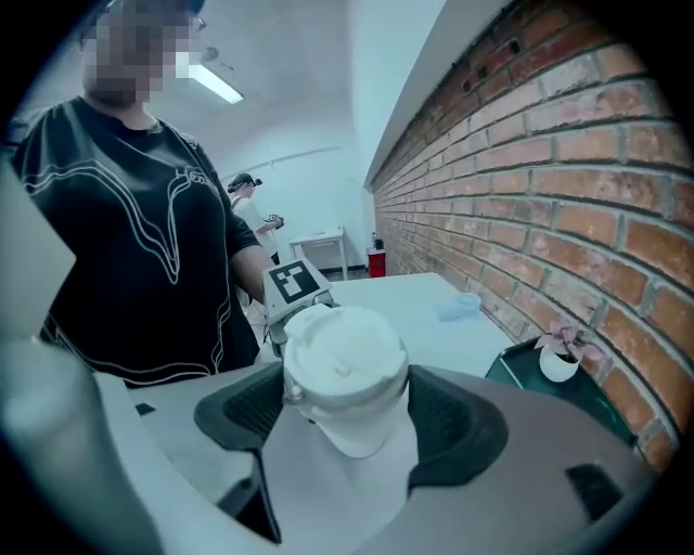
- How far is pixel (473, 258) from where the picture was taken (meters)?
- About 0.404 m
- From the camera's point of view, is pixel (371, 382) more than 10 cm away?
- No
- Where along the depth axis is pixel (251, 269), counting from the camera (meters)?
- About 0.296 m
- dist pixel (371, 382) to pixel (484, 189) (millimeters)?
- About 504 mm
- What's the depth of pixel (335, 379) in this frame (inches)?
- About 3.1 in
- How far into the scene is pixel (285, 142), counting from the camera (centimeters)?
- About 214.9 cm
